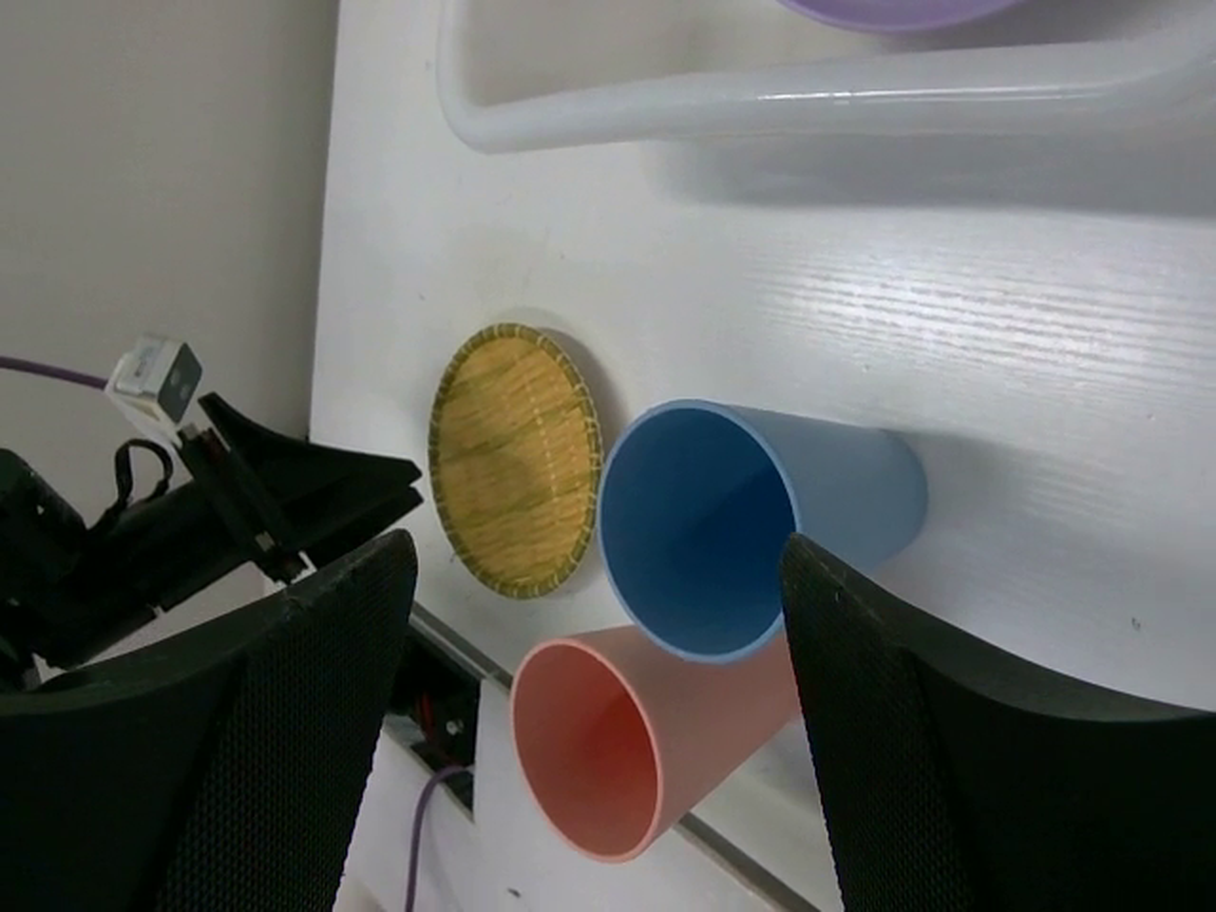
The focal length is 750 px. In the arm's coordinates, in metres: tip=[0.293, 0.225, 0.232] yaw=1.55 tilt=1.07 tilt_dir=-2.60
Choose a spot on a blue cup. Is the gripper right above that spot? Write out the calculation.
Blue cup: at (707, 489)
Going straight down, the gripper lands at: (987, 484)
Gap right in the image ≈ -0.085 m
Gap up in the image ≈ -0.002 m
Image right, in the arm's axes = (cos(yaw), sin(yaw)) = (cos(1.55), sin(1.55)) = (0.021, 1.000)
Image up, in the arm's axes = (-sin(yaw), cos(yaw)) = (-1.000, 0.021)
Move = gap right × image right + gap up × image up = -0.085 × (0.021, 1.000) + (-0.002) × (-1.000, 0.021) = (0.000, -0.085) m
Goal = tip + move = (0.293, 0.225) + (0.000, -0.085) = (0.293, 0.140) m
Length of the move = √(0.000² + (-0.085)²) = 0.085 m
Lined up (within 0.02 m)? 0.085 ≥ 0.02, so no
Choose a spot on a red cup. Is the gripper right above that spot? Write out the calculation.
Red cup: at (618, 751)
Going straight down, the gripper lands at: (987, 484)
Gap right in the image ≈ -0.130 m
Gap up in the image ≈ -0.125 m
Image right, in the arm's axes = (cos(yaw), sin(yaw)) = (cos(1.55), sin(1.55)) = (0.021, 1.000)
Image up, in the arm's axes = (-sin(yaw), cos(yaw)) = (-1.000, 0.021)
Move = gap right × image right + gap up × image up = -0.130 × (0.021, 1.000) + (-0.125) × (-1.000, 0.021) = (0.122, -0.133) m
Goal = tip + move = (0.293, 0.225) + (0.122, -0.133) = (0.415, 0.092) m
Length of the move = √(0.122² + (-0.133)²) = 0.180 m
Lined up (within 0.02 m)? 0.180 ≥ 0.02, so no
